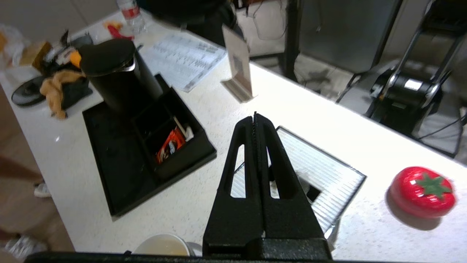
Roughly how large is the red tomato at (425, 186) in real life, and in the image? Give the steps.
True span ≈ 7.3 cm
Edge pixels: (412, 214), (434, 171)
Apparent span = √((434 - 412)² + (214 - 171)²) = 48 px
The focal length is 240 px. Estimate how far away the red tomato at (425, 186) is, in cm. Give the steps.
Distance = focal length × true span / apparent span = 240 × 7.3 / 48 = 36.5 cm
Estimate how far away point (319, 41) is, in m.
1.640
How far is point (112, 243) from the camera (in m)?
0.435
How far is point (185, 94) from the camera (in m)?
0.658
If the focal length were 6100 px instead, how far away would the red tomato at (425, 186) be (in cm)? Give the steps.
Distance = focal length × true span / apparent span = 6100 × 7.3 / 48 = 927.7 cm
